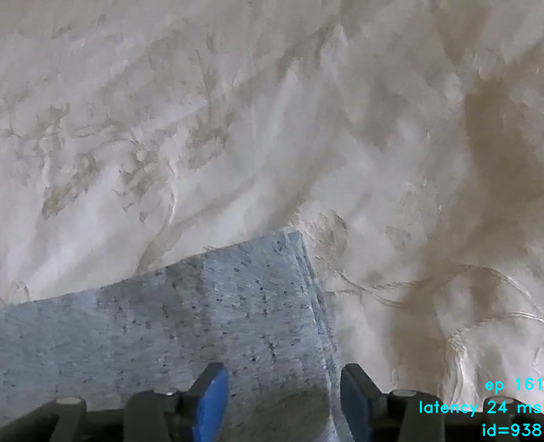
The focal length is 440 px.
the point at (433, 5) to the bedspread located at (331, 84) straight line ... 0.095m
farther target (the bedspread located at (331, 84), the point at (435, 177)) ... The bedspread located at (331, 84)
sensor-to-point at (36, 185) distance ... 0.293m
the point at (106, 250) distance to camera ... 0.234m
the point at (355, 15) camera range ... 0.271m
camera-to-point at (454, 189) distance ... 0.187m
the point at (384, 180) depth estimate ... 0.198m
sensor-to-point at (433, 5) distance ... 0.251m
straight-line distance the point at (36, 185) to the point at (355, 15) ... 0.253m
